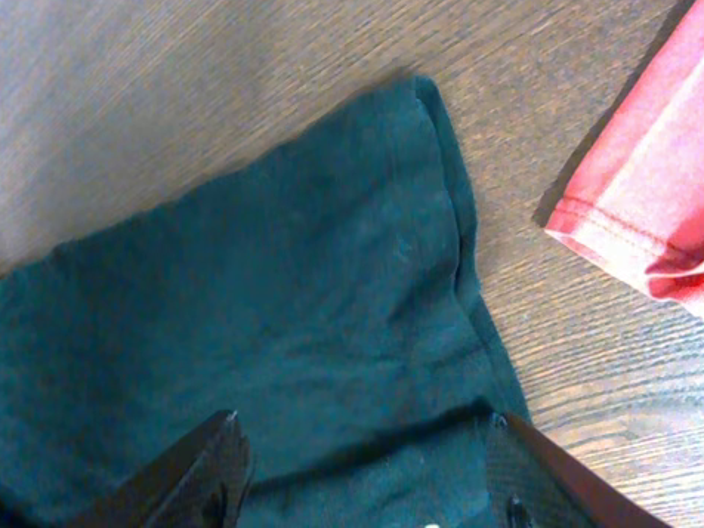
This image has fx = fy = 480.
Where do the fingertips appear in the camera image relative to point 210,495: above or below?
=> Above
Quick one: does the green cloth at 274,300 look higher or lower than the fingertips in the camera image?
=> Higher
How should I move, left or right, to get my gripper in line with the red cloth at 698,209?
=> Right
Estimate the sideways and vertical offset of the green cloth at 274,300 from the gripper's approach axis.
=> Left by 4.9 cm and down by 5.6 cm
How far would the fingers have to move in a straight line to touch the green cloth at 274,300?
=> Roughly 17.2 cm
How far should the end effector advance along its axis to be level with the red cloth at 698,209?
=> Roughly 9.7 cm
